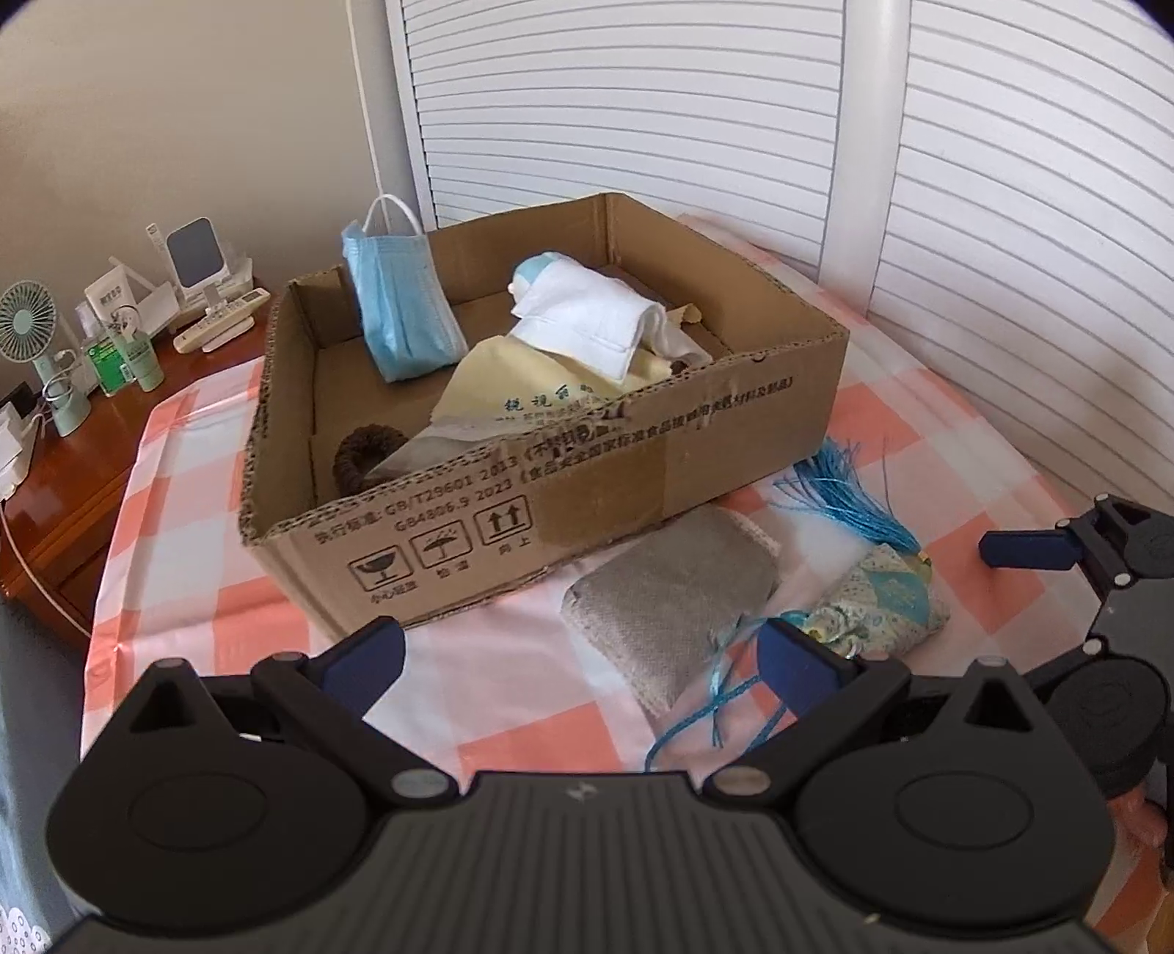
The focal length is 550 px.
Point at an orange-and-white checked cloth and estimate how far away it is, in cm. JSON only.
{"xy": [499, 687], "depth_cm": 20.1}
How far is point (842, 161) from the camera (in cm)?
32.8
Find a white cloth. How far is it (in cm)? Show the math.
Location: (577, 312)
Edge pixels: (595, 371), (631, 289)
Size in pixels = √((631 − 595)² + (371 − 289)²) = 90 px
Actual size ≈ 4.5 cm
Distance = focal length × actual size ÷ size in pixels = 550 × 4.5 ÷ 90 = 27.5 cm
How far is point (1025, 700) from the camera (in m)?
0.063
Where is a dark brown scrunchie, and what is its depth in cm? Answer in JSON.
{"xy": [368, 445], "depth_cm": 25.3}
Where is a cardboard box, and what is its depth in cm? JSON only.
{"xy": [434, 541], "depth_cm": 18.9}
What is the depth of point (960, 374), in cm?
36.0
